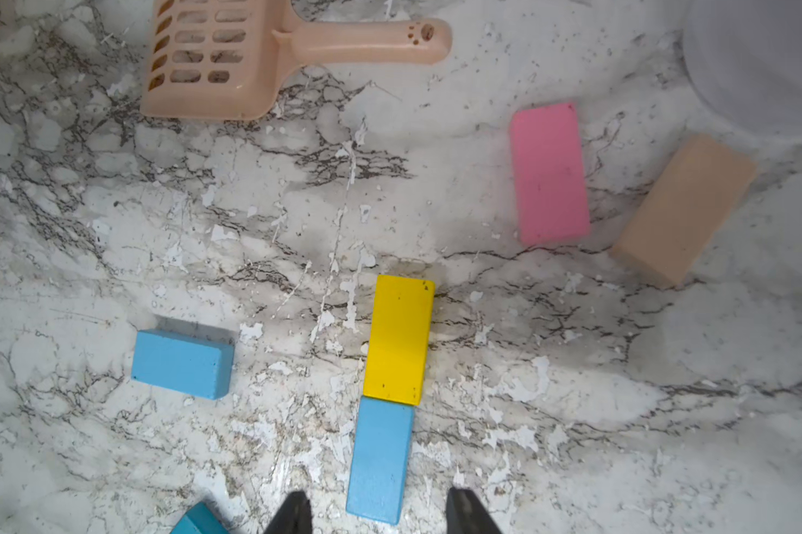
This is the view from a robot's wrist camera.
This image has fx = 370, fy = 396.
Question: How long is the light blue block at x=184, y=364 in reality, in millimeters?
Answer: 61 millimeters

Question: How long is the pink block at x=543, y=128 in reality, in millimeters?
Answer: 62 millimeters

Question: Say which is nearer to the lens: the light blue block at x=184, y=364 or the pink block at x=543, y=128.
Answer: the pink block

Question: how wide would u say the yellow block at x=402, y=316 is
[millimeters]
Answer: 30 millimeters

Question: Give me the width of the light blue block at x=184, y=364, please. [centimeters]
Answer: 3.1 centimeters

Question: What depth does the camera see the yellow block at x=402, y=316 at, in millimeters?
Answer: 189 millimeters

